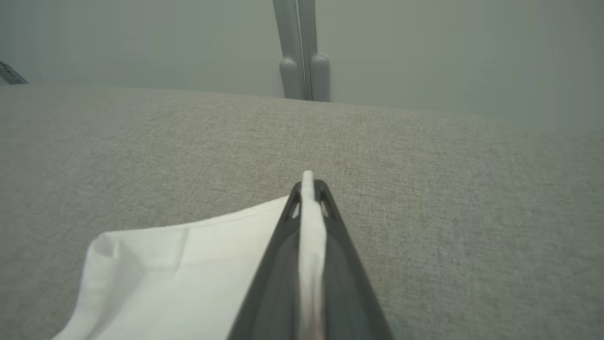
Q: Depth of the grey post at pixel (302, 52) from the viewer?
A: Around 47.0cm
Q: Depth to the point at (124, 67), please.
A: Around 57.7cm
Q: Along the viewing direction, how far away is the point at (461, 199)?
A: Around 13.6cm
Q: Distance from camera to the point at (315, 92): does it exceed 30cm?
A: Yes
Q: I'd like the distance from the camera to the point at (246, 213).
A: Around 13.3cm
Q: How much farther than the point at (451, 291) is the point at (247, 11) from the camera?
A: Around 30.8cm
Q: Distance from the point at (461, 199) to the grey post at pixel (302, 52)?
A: Around 43.0cm
